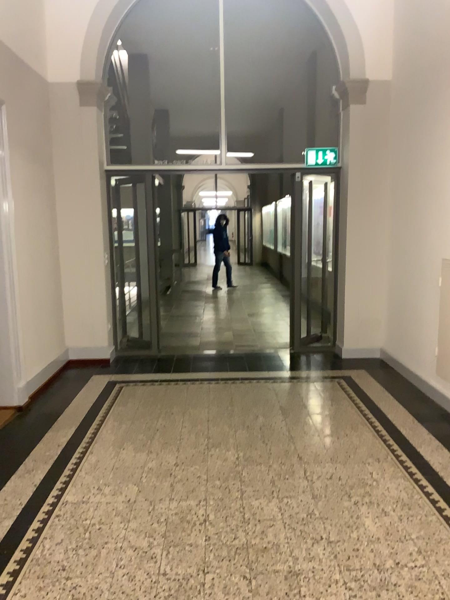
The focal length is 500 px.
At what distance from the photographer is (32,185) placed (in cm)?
463

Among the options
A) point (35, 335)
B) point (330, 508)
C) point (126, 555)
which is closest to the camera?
point (126, 555)

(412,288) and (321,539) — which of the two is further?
(412,288)

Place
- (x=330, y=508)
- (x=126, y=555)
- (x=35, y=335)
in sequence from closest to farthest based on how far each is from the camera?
(x=126, y=555)
(x=330, y=508)
(x=35, y=335)

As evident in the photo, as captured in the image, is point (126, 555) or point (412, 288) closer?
point (126, 555)

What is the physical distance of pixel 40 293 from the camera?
4727 mm

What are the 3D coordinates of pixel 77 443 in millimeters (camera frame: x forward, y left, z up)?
(3494, 1027, -1047)

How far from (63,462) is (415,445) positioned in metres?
2.34

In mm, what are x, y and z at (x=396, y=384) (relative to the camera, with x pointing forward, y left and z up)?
(4648, -1602, -847)

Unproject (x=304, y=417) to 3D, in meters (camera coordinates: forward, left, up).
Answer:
(3.93, -0.63, -0.97)

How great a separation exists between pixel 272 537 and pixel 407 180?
3.65 meters

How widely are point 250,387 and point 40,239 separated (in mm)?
2469

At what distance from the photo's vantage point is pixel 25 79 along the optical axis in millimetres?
4430

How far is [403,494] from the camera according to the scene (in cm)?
281

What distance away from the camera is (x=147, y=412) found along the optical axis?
4.05m

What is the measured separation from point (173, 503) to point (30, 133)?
3538 millimetres

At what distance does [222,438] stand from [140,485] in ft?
2.61

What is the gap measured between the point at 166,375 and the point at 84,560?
2674mm

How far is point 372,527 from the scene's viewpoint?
2502mm

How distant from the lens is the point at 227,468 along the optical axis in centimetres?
311

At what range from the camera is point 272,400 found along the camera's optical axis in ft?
14.1

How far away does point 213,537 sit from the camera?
8.00 feet
